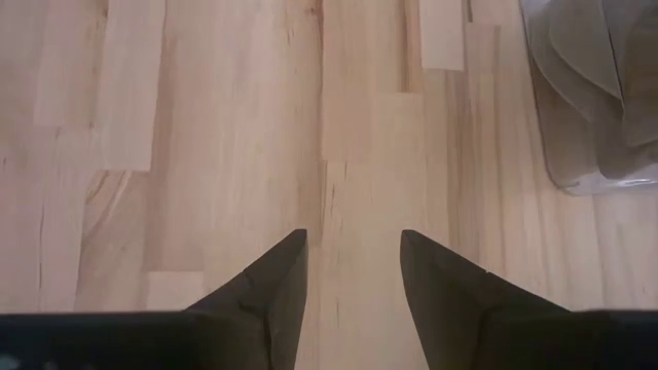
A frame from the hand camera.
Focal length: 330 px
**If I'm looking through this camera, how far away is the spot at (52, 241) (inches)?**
10.0 in.

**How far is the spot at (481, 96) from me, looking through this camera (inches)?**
12.3 in.

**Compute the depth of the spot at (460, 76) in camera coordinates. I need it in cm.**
31.3 cm.

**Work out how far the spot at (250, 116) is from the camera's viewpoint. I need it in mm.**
285 mm.

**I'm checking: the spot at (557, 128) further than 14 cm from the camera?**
Yes.

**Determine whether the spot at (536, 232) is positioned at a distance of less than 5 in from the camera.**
No.

